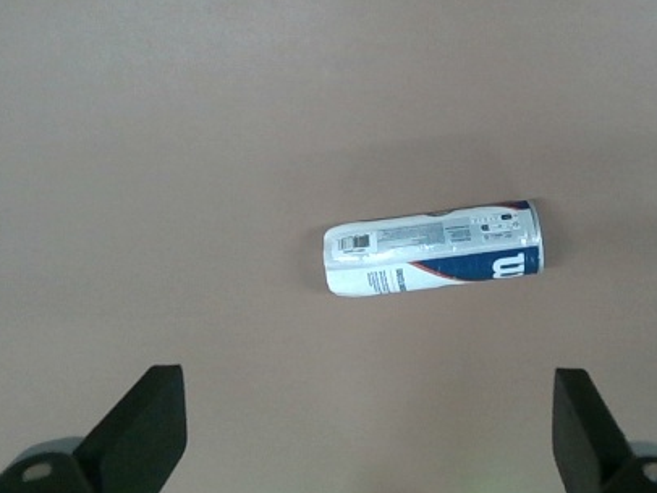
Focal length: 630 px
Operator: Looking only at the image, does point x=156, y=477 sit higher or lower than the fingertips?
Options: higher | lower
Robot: lower
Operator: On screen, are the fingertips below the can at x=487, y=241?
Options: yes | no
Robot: yes
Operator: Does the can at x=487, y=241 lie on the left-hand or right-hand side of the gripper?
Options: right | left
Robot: right
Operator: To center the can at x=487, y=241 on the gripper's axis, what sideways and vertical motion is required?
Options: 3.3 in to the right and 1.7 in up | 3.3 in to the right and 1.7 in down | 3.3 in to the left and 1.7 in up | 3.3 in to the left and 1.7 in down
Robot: 3.3 in to the right and 1.7 in down
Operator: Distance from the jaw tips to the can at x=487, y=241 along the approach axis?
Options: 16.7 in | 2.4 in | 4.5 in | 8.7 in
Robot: 16.7 in
